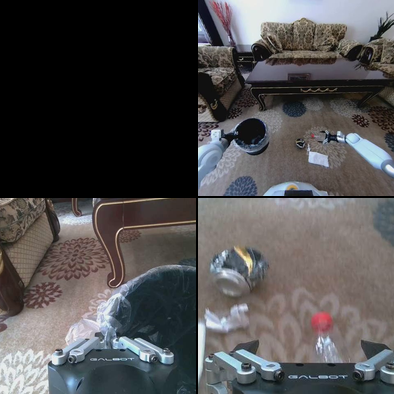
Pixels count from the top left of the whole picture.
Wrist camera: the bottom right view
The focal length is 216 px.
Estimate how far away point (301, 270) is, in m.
0.444
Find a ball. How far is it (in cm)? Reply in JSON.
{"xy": [237, 269], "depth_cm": 36.0}
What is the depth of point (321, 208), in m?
0.620
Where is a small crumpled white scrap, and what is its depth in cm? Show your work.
Position in the image: (228, 319)
Edge pixels: (206, 322), (247, 316)
Span in pixels = √((247 − 206)² + (322 − 316)²) = 41 px
Real span ≈ 6.2 cm
Depth = focal length × real span ÷ span in pixels = 216 × 6.2 ÷ 41 = 32.7 cm
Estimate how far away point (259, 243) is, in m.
0.485
